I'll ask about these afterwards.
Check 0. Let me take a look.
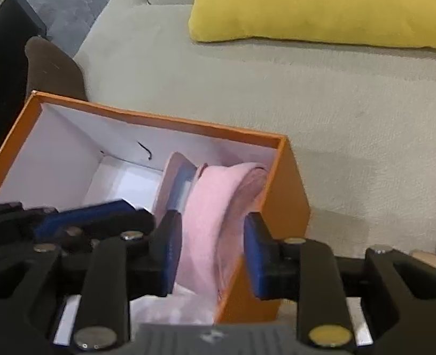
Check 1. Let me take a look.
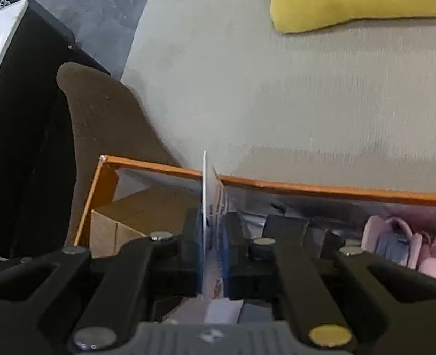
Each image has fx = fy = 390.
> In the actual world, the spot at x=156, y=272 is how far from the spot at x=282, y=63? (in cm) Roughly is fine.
Taking depth into account, the spot at x=156, y=272 and the spot at x=282, y=63 are 30 centimeters apart.
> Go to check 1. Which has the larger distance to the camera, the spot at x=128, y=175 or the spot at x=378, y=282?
Of the spot at x=128, y=175 and the spot at x=378, y=282, the camera is farther from the spot at x=128, y=175.
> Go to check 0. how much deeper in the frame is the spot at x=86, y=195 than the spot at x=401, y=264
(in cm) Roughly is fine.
The extra depth of the spot at x=86, y=195 over the spot at x=401, y=264 is 30 centimeters.
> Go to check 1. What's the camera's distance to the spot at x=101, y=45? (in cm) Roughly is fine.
Along the camera's viewing axis, the spot at x=101, y=45 is 121 centimeters out.
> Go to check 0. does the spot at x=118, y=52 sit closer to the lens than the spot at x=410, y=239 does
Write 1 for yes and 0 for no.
0
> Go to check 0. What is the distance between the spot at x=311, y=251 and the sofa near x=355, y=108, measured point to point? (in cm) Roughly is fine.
The straight-line distance between the spot at x=311, y=251 and the sofa near x=355, y=108 is 30 centimeters.
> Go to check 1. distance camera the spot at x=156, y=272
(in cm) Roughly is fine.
The spot at x=156, y=272 sits 9 centimeters from the camera.
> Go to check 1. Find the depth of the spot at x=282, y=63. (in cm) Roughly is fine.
The spot at x=282, y=63 sits 35 centimeters from the camera.
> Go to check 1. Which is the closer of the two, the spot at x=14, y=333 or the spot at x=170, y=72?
Of the spot at x=14, y=333 and the spot at x=170, y=72, the camera is closer to the spot at x=14, y=333.
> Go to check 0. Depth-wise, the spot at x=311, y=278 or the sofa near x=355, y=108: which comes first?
The nearer to the camera, of the spot at x=311, y=278 and the sofa near x=355, y=108, is the spot at x=311, y=278.
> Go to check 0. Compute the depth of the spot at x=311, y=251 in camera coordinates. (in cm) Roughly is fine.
From where the picture was taken, the spot at x=311, y=251 is about 9 centimeters away.
